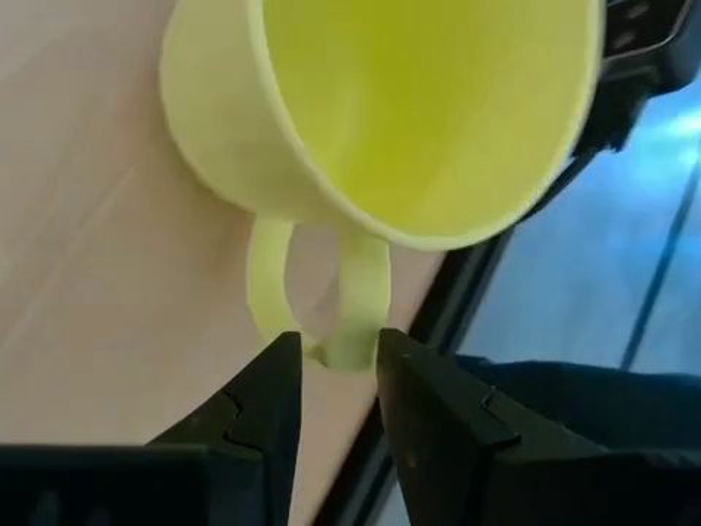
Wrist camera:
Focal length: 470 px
Q: I need the distance from the fingertips to the yellow-green mug. In cm, please. Just the number.
A: 9.1
Q: Depth reading at the handle? In cm, please. Just the number.
A: 10.7
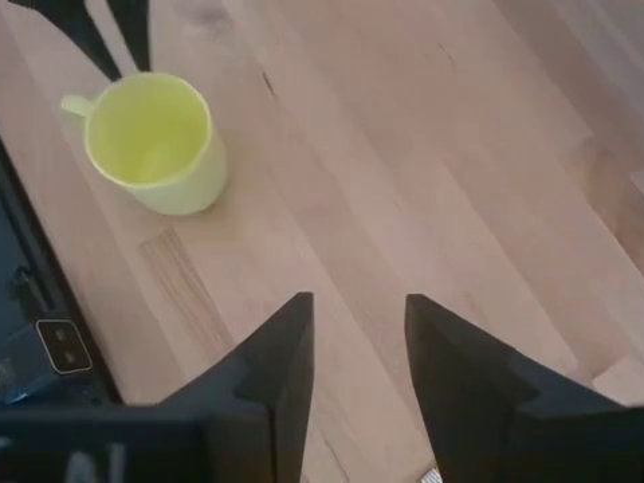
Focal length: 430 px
Q: I need the distance from the fingertips to the yellow-green mug. In cm, please. Just the number.
A: 31.9
